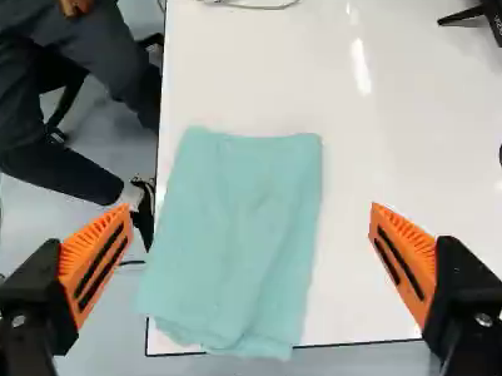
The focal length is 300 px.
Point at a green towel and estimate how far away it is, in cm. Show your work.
Location: (224, 286)
Endpoints: (214, 352), (245, 138)
Size in pixels = √((245 − 214)² + (352 − 138)²) = 216 px
Real size ≈ 24.5 cm
Depth = focal length × real size ÷ size in pixels = 300 × 24.5 ÷ 216 = 34.0 cm
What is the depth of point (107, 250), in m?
0.15
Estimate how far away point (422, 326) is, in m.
0.12
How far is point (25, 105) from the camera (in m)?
0.73
